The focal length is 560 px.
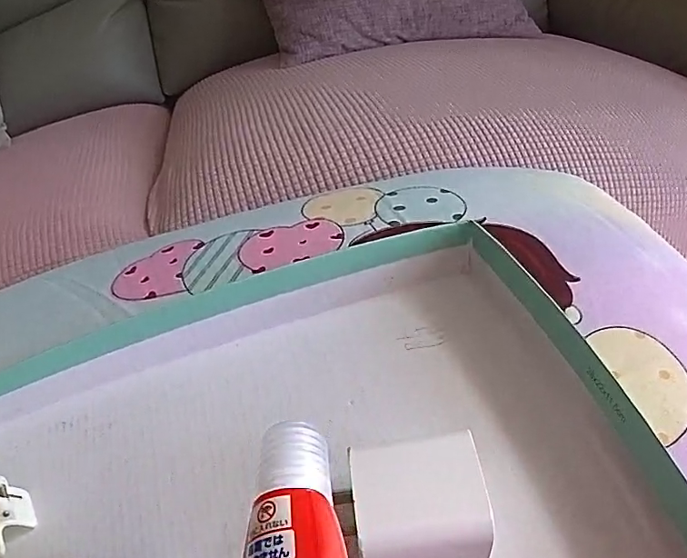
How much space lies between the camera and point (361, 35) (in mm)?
751

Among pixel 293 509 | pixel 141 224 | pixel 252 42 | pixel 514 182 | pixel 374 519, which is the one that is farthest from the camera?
pixel 252 42

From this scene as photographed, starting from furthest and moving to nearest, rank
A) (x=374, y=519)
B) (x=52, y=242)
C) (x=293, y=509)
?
1. (x=52, y=242)
2. (x=374, y=519)
3. (x=293, y=509)

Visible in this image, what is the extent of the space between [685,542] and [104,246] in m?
0.454

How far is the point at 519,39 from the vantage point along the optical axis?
0.785 meters

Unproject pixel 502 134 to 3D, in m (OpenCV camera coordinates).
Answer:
(0.142, -0.137, 0.486)

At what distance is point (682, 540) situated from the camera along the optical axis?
0.485 feet

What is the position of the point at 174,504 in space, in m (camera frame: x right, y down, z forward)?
(-0.065, 0.085, 0.195)

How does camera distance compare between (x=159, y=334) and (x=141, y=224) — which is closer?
(x=159, y=334)

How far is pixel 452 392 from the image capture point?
225 millimetres

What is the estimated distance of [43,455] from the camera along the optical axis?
8.78 inches

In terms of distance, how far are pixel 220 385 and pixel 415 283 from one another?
108mm

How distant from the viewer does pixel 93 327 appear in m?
0.303

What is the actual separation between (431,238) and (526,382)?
0.084 m

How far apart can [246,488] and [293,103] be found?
462 millimetres

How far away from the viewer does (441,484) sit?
0.527 ft

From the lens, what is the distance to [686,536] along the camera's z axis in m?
0.146

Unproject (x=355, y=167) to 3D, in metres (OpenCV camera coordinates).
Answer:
(0.011, -0.094, 0.463)

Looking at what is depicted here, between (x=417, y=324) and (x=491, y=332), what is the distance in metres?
0.034

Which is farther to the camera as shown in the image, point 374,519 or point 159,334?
point 159,334

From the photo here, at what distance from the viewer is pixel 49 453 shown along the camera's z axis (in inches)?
8.84

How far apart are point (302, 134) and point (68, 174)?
27.3 centimetres

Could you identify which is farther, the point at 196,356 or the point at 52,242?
the point at 52,242
